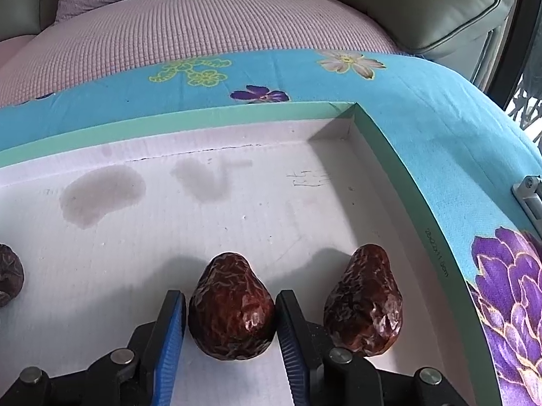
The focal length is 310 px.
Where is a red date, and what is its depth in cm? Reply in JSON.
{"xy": [232, 313], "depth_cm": 10.3}
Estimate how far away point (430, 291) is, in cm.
12.6
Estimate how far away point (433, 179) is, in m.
0.177
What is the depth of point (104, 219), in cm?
17.0
